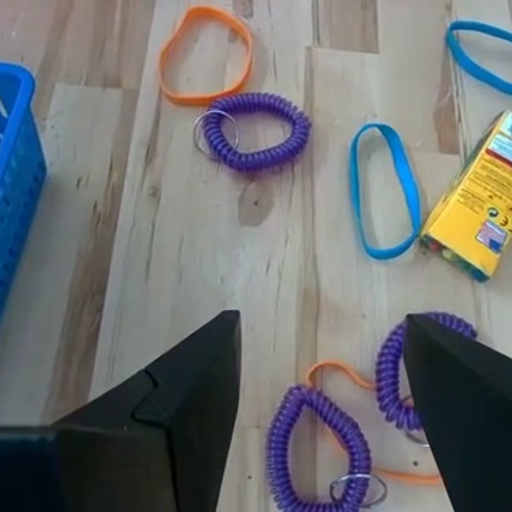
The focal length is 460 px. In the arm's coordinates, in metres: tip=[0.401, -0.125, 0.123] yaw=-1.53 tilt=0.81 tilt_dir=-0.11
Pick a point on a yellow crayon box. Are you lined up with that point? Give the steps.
Yellow crayon box: pixel (491, 192)
Spot straight below the gripper: (269, 404)
Error right in the image ≈ 0.107 m
Error up in the image ≈ 0.101 m
Image right, in the arm's axes = (cos(yaw), sin(yaw)) = (cos(-1.53), sin(-1.53)) = (0.041, -0.999)
Image up, in the arm's axes = (-sin(yaw), cos(yaw)) = (0.999, 0.041)
Move = error right · image right + error up · image up = 0.107 · (0.041, -0.999) + 0.101 · (0.999, 0.041) = (0.105, -0.103) m
New position = tip + move = (0.401, -0.125) + (0.105, -0.103) = (0.506, -0.228) m
Length of the move = √(0.105² + (-0.103)²) = 0.147 m
Lined up (within 0.02 m)? 0.147 ≥ 0.02, so no
